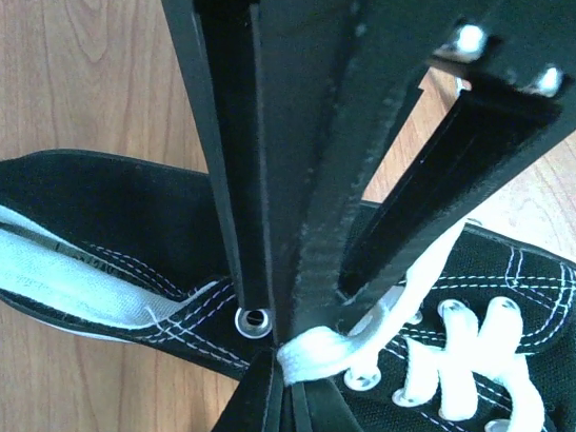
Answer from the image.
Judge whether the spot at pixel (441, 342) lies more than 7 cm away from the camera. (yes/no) Yes
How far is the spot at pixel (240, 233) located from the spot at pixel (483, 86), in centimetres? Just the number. 5.2
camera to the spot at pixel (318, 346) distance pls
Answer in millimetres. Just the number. 78
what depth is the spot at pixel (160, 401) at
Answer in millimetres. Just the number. 152
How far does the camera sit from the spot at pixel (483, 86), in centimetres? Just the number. 7.1
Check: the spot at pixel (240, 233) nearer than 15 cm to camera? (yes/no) Yes
